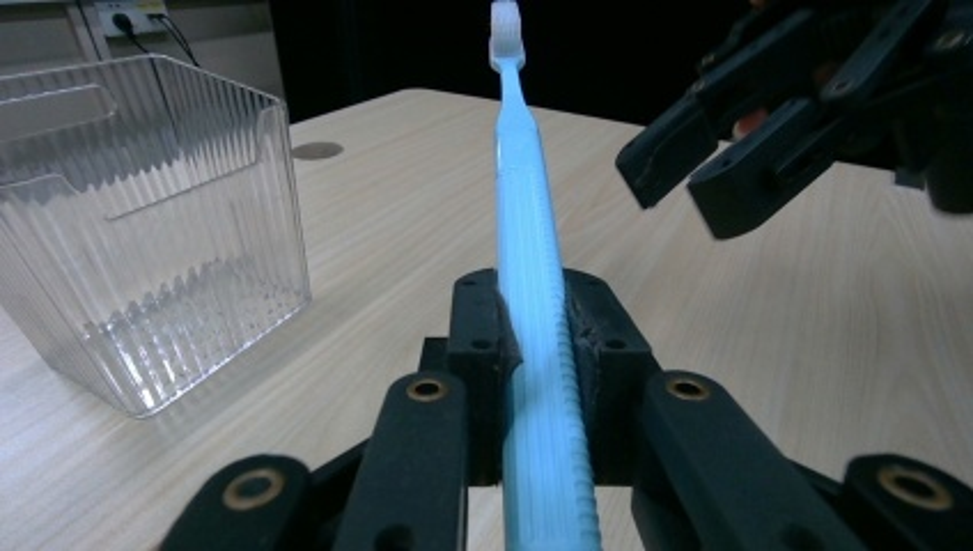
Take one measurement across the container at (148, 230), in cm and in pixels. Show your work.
Physical size ≈ 16.3 cm
Opposite edges: (123, 57), (169, 403)
Size in pixels = √((169 - 123)² + (403 - 57)²) = 349 px
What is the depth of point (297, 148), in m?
0.469
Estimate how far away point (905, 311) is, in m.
0.276
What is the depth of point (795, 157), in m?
0.139
